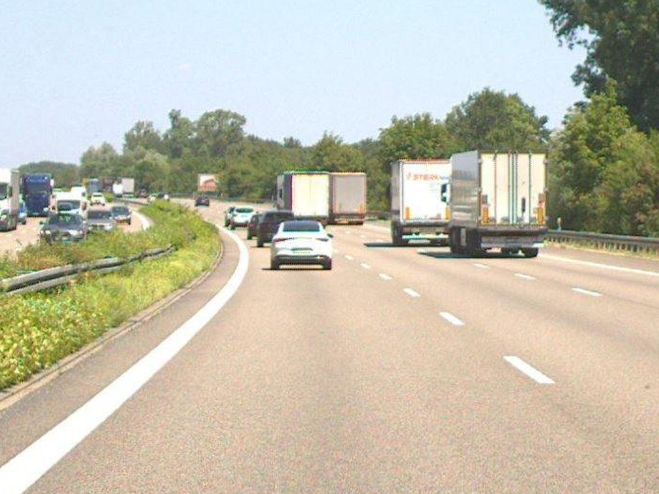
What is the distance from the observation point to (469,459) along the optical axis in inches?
830

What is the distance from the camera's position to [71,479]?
63.4 ft

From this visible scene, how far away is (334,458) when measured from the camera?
21.2 m

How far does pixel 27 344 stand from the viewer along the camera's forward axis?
30.8 m

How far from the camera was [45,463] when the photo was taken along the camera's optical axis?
20260 millimetres

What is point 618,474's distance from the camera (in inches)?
771

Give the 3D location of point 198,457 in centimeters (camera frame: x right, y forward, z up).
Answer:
(-85, 2119, -136)

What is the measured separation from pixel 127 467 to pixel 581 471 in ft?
9.27

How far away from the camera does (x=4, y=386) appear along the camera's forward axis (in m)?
27.4

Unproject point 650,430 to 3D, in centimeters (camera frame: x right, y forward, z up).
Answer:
(237, 2384, -134)

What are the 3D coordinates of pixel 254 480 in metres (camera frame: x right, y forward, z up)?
(-0.44, 19.26, -1.37)

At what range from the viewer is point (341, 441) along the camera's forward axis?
2258 centimetres

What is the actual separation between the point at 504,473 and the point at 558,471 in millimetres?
560

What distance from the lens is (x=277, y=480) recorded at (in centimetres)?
1927
